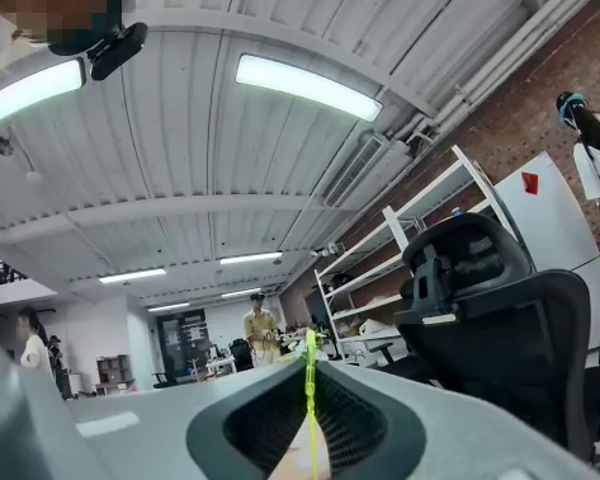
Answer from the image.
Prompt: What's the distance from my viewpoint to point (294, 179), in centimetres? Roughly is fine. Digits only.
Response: 260

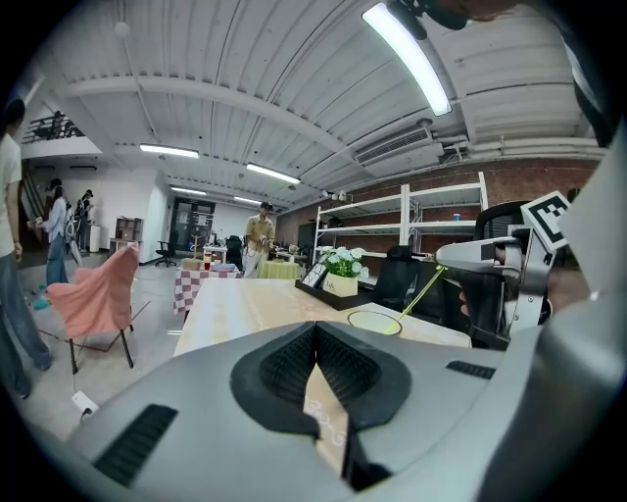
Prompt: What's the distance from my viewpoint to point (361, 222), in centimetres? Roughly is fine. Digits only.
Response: 298

